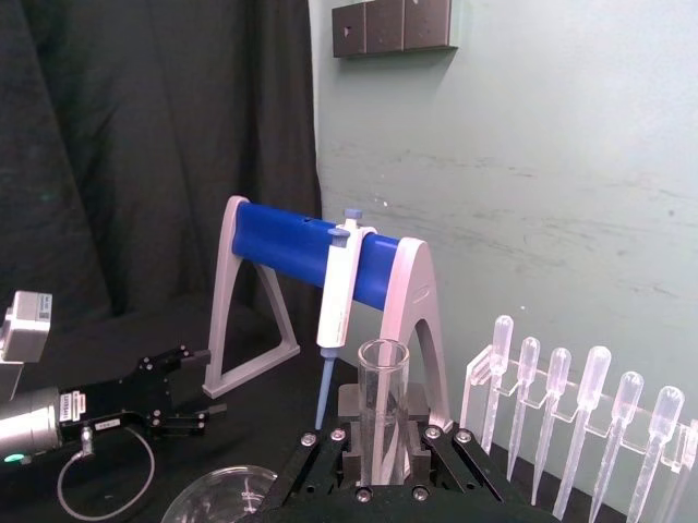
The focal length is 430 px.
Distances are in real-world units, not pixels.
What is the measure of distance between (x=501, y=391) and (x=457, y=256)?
1.698 feet

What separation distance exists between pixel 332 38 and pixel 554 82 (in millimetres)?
470

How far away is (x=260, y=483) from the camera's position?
34.8cm

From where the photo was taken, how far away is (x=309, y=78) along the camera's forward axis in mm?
936

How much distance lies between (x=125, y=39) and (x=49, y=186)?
0.276m

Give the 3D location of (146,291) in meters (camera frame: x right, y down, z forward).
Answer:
(-0.419, 0.061, 0.890)

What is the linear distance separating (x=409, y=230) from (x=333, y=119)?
0.304m

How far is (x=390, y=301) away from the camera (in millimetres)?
395

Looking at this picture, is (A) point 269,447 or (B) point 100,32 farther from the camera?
(B) point 100,32

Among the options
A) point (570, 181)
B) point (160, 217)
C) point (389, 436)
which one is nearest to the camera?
point (389, 436)

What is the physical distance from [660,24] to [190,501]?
2.376 feet

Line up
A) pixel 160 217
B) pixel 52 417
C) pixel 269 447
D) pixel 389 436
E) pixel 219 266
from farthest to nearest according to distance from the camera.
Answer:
pixel 160 217 > pixel 219 266 > pixel 269 447 > pixel 52 417 > pixel 389 436

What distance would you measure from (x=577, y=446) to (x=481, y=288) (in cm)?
51.7

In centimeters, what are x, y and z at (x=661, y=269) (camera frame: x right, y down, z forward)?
(44.2, 1.0, 60.0)

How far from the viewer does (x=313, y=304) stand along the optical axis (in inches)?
46.54

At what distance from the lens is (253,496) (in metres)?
0.354

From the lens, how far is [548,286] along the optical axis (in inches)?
28.87

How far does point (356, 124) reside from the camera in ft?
3.005

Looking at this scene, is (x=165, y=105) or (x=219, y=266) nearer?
(x=219, y=266)

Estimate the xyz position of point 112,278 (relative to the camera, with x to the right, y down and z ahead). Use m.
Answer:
(-0.461, 0.031, 0.836)

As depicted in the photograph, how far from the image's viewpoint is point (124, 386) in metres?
0.443

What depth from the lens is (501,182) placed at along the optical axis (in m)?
0.732
